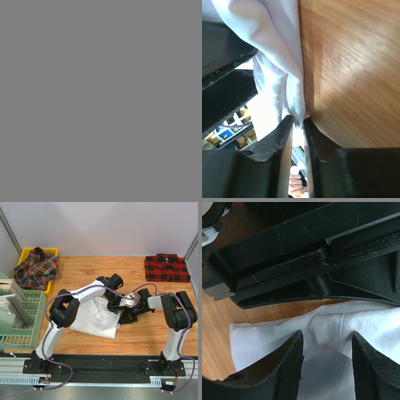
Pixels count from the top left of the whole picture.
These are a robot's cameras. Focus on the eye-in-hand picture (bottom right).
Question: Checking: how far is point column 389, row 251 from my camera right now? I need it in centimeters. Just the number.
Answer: 7.5

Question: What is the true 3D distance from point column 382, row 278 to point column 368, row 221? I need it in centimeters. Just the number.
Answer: 5.2

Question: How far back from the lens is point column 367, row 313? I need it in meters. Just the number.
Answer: 0.138

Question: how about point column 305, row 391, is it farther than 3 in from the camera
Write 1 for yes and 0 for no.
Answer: 1

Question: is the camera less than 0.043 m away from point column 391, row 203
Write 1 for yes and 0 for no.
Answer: 0

